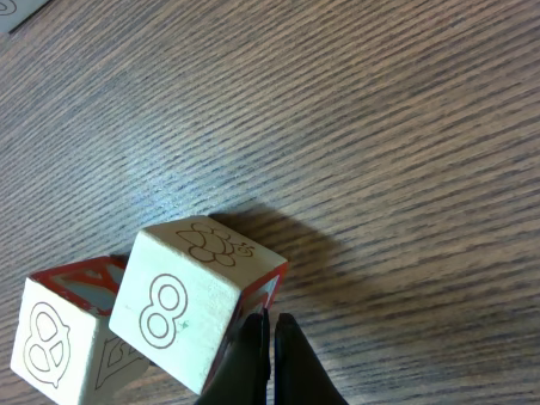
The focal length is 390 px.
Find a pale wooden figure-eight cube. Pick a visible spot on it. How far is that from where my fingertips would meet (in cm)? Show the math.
Where the fingertips would meet: pixel (270, 331), depth ≈ 9.5 cm
Pale wooden figure-eight cube: pixel (204, 275), depth ≈ 8.6 cm
Ahead = object depth - fingertip depth = 8.6 - 9.5 = -0.9 cm
Right of the fingertips ≈ -1.4 cm
Down from the fingertips ≈ -1.6 cm
Total distance = sqrt(ahead^2 + right^2 + down^2) = sqrt((-0.9)^2 + (-1.4)^2 + (-1.6)^2) = 2.3 cm
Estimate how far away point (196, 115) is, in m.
0.120
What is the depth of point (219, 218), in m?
0.119
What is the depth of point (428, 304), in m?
0.096
